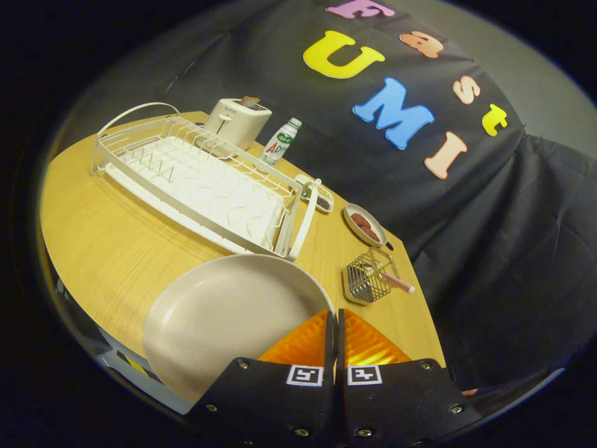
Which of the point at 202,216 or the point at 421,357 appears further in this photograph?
the point at 421,357

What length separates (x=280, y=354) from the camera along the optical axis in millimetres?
85

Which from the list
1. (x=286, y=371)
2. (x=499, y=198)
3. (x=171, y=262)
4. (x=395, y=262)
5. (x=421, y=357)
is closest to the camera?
(x=286, y=371)

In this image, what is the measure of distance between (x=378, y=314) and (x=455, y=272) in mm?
784

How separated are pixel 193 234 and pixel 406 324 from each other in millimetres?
475

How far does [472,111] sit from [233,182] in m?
1.22

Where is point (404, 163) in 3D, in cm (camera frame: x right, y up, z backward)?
(49.4, 34.2, -84.5)

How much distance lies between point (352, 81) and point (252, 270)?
3.070 ft

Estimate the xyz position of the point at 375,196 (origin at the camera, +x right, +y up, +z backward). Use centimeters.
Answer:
(37.2, 15.6, -94.1)

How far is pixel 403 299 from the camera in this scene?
45.2cm

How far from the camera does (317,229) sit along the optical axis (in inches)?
19.30

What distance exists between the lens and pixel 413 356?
28.3 cm

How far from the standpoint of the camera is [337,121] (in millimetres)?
776

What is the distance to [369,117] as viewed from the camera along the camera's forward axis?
2.462 feet

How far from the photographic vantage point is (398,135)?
78.0cm

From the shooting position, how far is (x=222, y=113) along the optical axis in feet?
1.33

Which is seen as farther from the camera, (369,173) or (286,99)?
(369,173)

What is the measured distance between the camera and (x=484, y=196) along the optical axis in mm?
777

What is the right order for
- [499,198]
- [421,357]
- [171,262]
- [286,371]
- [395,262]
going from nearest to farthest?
[286,371]
[171,262]
[421,357]
[395,262]
[499,198]

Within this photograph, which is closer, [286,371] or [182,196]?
[286,371]

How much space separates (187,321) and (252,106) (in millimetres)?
613

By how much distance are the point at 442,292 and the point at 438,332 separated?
0.838 feet

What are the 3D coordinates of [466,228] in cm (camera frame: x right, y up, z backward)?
(89.3, -1.9, -82.2)
